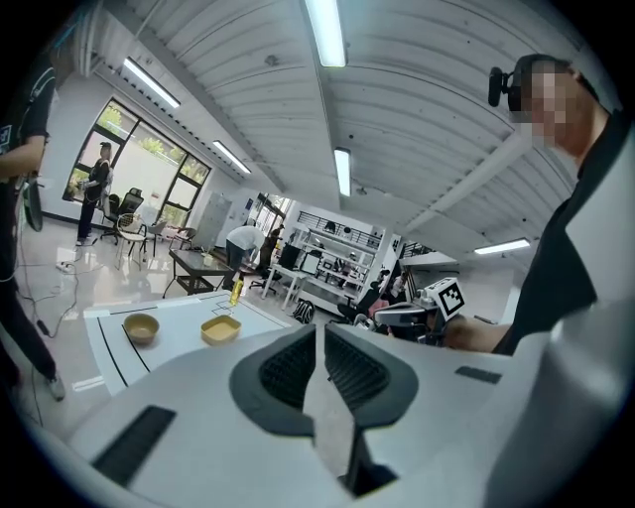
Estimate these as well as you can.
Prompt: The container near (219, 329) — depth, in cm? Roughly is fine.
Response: ~52 cm

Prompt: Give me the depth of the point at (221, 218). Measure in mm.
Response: ~4431 mm

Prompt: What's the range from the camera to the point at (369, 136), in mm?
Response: ~1626 mm

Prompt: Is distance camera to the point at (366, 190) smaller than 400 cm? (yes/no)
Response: yes

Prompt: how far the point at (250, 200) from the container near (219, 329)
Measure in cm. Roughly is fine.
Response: ~543 cm

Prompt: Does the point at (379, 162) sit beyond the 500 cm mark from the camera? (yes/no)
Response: no

